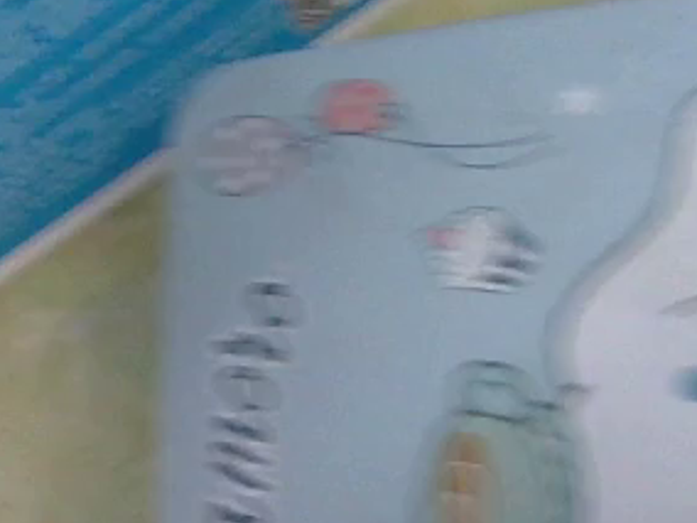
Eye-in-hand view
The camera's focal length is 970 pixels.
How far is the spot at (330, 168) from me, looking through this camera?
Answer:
approx. 16.1 cm
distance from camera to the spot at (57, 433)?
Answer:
approx. 23.9 cm
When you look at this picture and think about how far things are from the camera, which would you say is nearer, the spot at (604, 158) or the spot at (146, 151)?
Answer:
the spot at (604, 158)
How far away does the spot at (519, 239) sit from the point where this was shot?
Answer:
approx. 14.9 cm
